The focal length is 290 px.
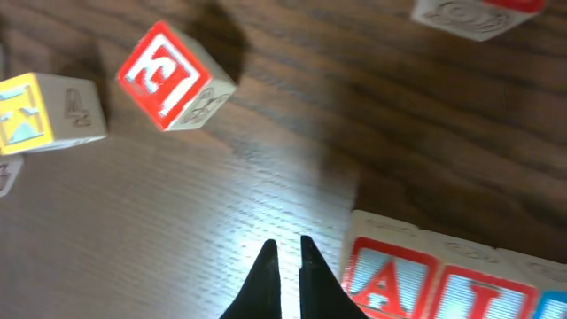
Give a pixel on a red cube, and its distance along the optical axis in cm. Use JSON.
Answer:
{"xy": [168, 75], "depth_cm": 10.6}

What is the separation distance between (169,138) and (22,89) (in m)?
0.061

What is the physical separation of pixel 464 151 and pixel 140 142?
150mm

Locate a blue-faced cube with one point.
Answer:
[556,303]

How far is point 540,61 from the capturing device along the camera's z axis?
0.108 meters

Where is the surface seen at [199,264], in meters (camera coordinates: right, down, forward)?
(-0.042, 0.055, 0.149)

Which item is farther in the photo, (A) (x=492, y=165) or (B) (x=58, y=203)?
(B) (x=58, y=203)

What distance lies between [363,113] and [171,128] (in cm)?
7.9

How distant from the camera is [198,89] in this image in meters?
0.104

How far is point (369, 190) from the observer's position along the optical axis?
0.127m

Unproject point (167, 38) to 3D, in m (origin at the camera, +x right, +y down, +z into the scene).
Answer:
(-0.041, -0.044, 0.104)

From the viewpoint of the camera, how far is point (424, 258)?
96mm

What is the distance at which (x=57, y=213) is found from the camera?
0.163 meters

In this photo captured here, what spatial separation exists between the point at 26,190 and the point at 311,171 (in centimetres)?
16.6

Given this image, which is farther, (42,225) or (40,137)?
(42,225)

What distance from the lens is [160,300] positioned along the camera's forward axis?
0.513ft

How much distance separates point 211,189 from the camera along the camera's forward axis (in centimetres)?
14.2

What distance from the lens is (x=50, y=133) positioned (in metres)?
0.121
